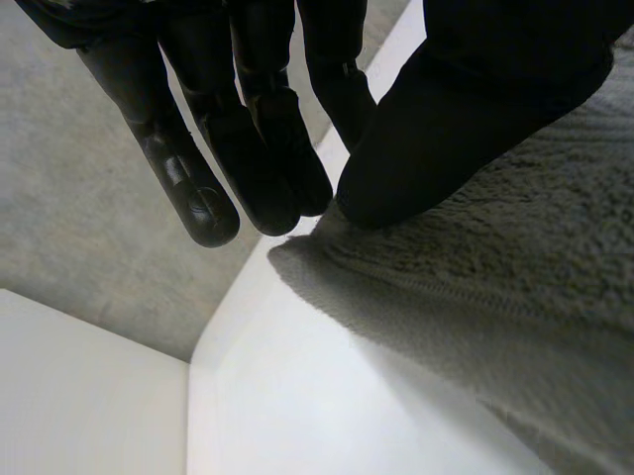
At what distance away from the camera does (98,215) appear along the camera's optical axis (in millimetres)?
517

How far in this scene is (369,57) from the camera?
0.566 metres

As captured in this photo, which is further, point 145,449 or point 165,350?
point 165,350

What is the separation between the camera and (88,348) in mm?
491

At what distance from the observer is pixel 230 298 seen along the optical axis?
55.9cm

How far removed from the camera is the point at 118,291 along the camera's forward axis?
0.549 m

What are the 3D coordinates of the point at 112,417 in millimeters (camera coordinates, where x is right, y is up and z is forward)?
(-219, -188, 411)

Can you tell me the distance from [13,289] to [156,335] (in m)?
0.192

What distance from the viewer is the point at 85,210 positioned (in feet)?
1.678

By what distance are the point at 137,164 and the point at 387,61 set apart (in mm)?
360

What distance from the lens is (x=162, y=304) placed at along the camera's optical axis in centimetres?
57.3

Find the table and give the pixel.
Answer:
(298, 396)

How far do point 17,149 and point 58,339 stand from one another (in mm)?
239

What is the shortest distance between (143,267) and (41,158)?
0.185m

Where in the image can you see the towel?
(514,278)

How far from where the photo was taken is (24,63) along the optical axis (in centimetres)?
45.3

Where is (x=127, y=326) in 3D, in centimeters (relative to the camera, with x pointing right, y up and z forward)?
(-27.9, -12.5, 56.5)

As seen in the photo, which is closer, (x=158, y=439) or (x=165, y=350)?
(x=158, y=439)
